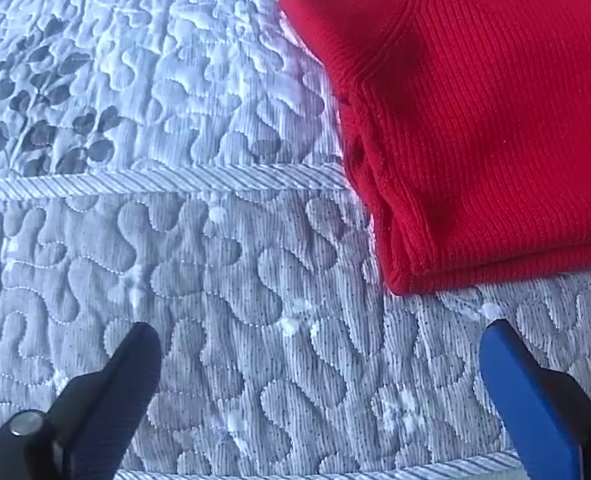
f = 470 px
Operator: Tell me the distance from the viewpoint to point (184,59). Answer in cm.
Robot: ~30.5cm
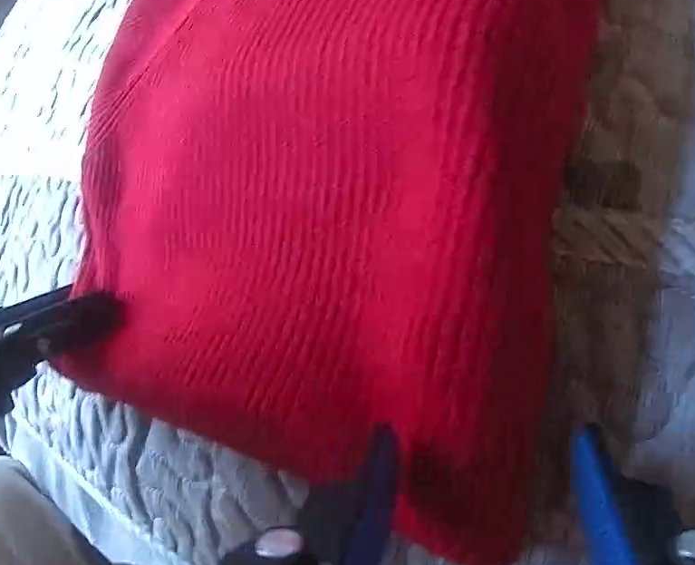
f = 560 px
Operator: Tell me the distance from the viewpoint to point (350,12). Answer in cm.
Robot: ~15.6cm
